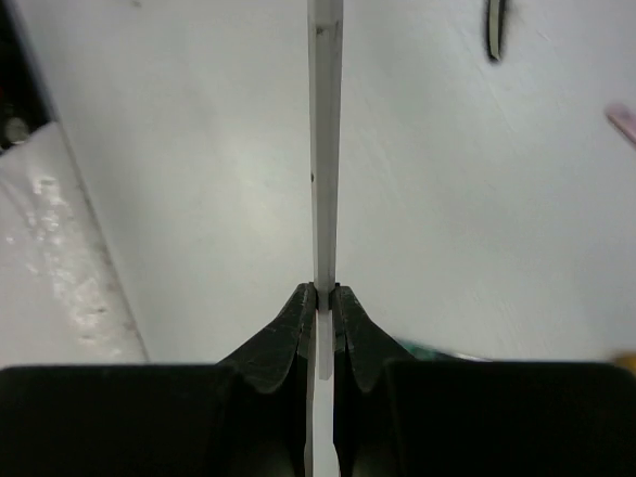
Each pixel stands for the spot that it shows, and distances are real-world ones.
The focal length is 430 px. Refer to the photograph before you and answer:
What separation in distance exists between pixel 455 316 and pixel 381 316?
6.1cm

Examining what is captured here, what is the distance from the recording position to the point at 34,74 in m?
0.455

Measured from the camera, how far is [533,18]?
0.320 meters

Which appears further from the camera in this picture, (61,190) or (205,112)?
(61,190)

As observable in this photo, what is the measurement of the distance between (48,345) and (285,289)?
0.286m

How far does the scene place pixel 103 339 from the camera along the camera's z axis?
448mm

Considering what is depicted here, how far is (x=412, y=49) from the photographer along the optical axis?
1.136ft

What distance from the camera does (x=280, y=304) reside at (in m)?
0.393

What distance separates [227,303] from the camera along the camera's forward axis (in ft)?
1.337

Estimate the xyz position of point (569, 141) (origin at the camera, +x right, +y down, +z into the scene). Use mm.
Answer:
(191, -74, 319)

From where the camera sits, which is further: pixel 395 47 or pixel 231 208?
pixel 231 208

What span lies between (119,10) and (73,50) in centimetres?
6.7

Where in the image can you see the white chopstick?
[325,139]

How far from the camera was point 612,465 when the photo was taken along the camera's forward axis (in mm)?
29

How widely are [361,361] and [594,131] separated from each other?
32.3 cm

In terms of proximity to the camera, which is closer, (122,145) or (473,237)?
(473,237)

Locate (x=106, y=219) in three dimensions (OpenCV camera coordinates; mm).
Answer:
(-217, -19, 440)

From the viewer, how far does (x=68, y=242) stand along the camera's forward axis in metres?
0.453
